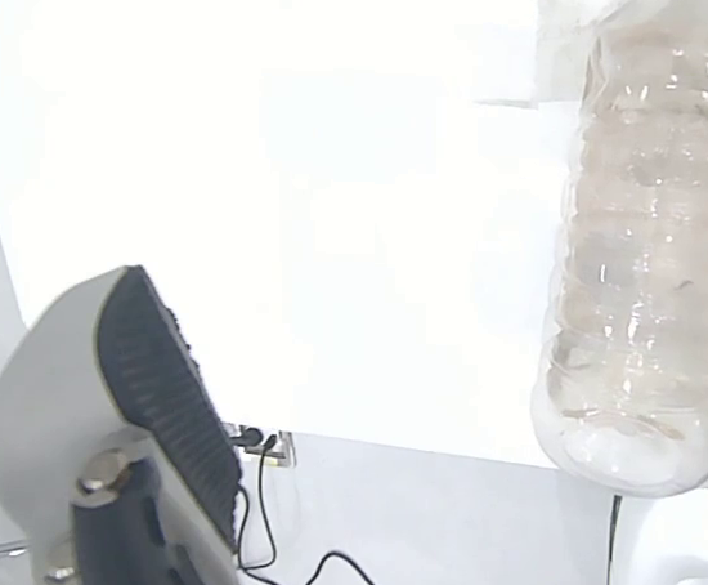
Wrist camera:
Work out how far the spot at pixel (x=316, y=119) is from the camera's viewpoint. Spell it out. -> Two hundred forty-nine millimetres.
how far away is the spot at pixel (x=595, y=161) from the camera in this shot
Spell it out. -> One hundred sixty-four millimetres.
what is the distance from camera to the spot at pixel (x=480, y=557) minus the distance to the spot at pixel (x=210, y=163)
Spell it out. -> Seven hundred eighty-three millimetres.
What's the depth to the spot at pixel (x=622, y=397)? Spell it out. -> One hundred seventy-eight millimetres.
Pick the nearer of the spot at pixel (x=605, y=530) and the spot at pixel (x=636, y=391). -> The spot at pixel (x=636, y=391).
